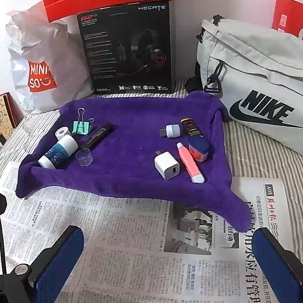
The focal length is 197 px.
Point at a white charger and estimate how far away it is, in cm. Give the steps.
Location: (166, 165)
Edge pixels: (159, 154), (175, 176)
Apparent size = √((175 − 159)² + (176 − 154)²) = 27 px
True size ≈ 4.0 cm
Depth = focal length × true size ÷ apparent size = 197 × 4.0 ÷ 27 = 29.2 cm
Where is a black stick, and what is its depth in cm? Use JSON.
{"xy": [98, 135], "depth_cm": 35.0}
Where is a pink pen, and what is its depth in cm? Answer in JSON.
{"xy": [190, 161], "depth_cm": 30.0}
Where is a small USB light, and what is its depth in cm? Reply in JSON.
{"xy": [172, 130], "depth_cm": 33.5}
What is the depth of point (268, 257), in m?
0.084
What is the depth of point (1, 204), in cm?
11.9
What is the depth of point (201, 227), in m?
0.250
